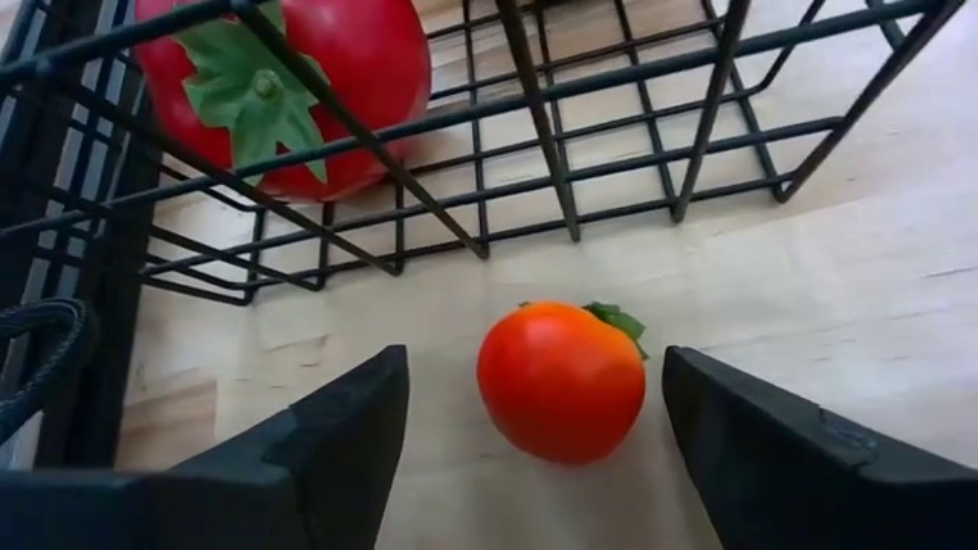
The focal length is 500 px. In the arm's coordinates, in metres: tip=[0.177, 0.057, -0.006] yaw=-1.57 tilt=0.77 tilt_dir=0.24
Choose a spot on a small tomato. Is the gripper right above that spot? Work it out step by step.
Small tomato: at (561, 379)
Where the gripper would land: (539, 366)
Offset right in the image ~ 0.006 m
Offset up in the image ~ -0.007 m
Image right, in the arm's axes = (cos(yaw), sin(yaw)) = (cos(-1.57), sin(-1.57)) = (0.001, -1.000)
Image up, in the arm's axes = (-sin(yaw), cos(yaw)) = (1.000, 0.001)
Move = offset right * image right + offset up * image up = 0.006 * (0.001, -1.000) + (-0.007) * (1.000, 0.001) = (-0.007, -0.006) m
New position = tip + move = (0.177, 0.057) + (-0.007, -0.006) = (0.170, 0.051) m
Distance to move = sqrt((-0.007)**2 + (-0.006)**2) = 0.009 m
Lined up (within 0.02 m)? 0.009 < 0.02, so yes
